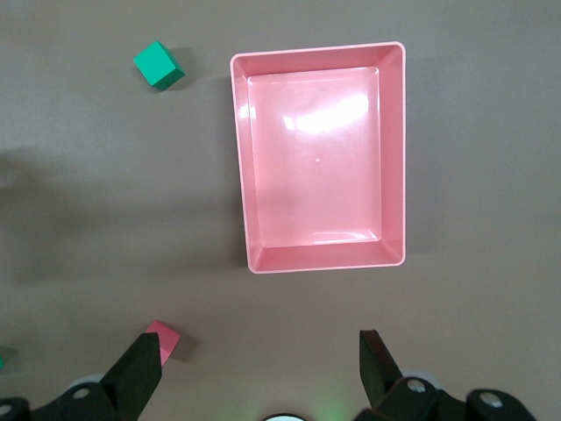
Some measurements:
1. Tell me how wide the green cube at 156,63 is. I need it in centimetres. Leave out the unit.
5.3
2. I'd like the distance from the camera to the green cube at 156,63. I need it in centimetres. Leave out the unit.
51.5
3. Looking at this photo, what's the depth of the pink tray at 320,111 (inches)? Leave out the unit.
22.5
